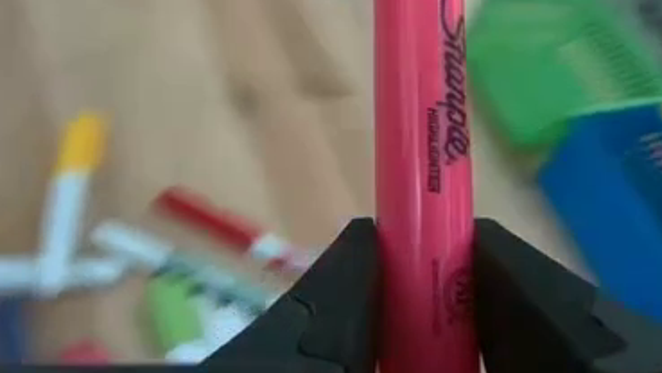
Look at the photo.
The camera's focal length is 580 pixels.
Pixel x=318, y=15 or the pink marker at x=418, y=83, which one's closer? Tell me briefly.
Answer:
The pink marker at x=418, y=83 is closer.
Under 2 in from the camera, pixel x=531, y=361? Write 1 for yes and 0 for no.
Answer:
0
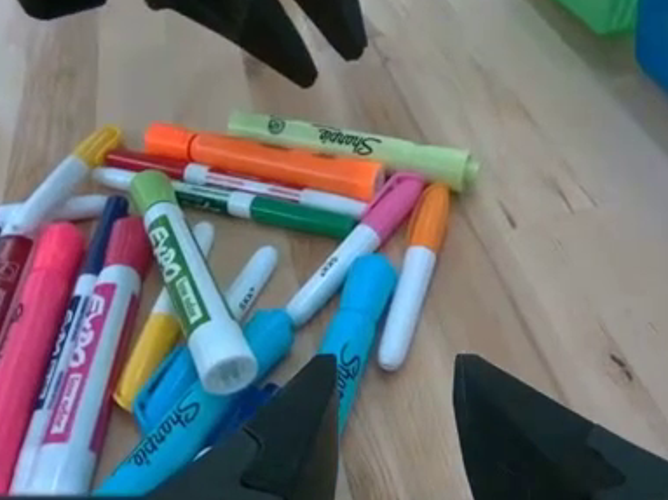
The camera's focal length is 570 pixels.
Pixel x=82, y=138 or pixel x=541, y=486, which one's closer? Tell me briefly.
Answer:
Pixel x=541, y=486 is closer.
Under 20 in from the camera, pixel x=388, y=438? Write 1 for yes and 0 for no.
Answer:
1
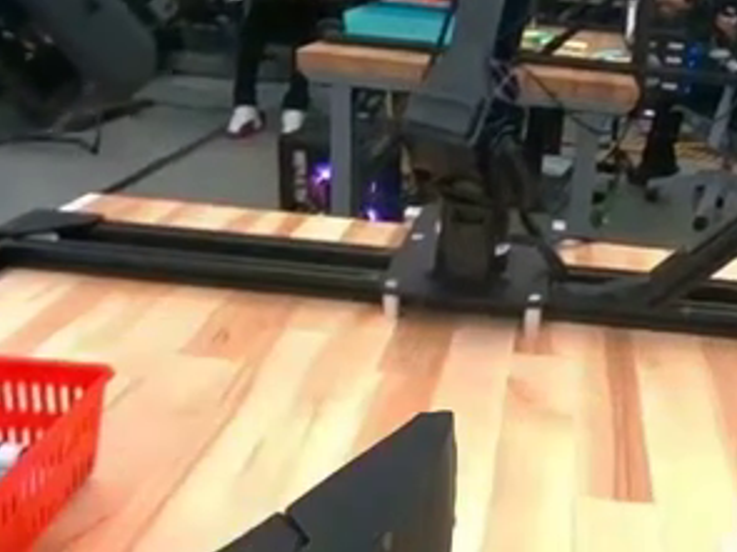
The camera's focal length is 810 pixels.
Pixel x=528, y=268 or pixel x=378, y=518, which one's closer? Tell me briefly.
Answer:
Pixel x=378, y=518 is closer.
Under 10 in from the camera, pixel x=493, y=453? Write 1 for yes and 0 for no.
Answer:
0
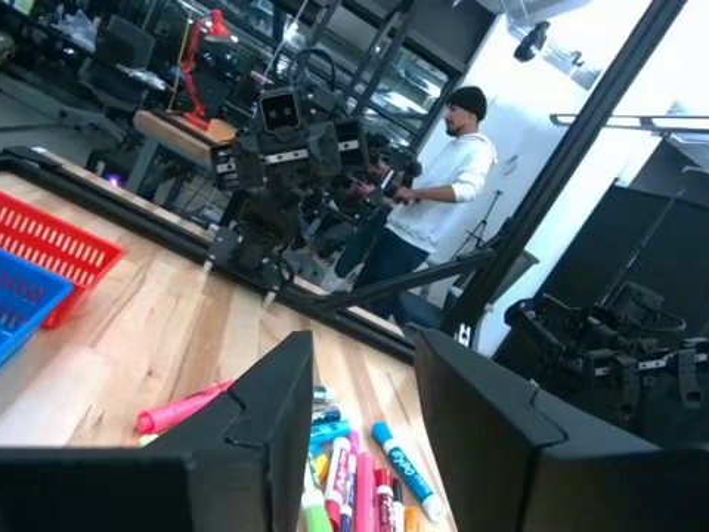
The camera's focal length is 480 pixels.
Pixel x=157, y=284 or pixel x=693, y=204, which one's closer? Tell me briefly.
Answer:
Pixel x=157, y=284 is closer.
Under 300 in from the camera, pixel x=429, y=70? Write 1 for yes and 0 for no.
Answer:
1
